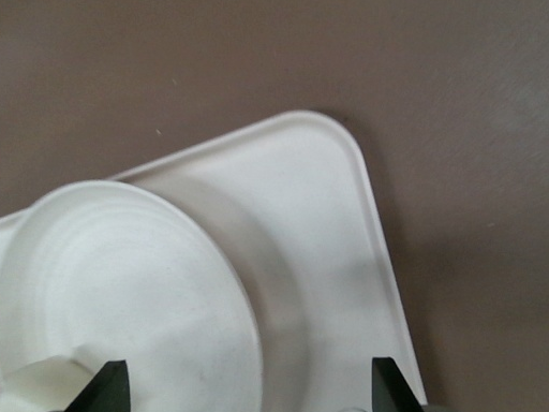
Between the tray at (x=330, y=224) and the plate at (x=136, y=277), the greater distance from the camera belongs to the plate.
The bun at (x=30, y=383) is at a depth of 25.5 cm.
The surface at (x=280, y=3) appears at a camera distance of 22.3 cm.
The range from the camera to the surface at (x=517, y=383) is 19.0 cm.
The range from the camera to the surface at (x=494, y=305) is 19.2 cm.
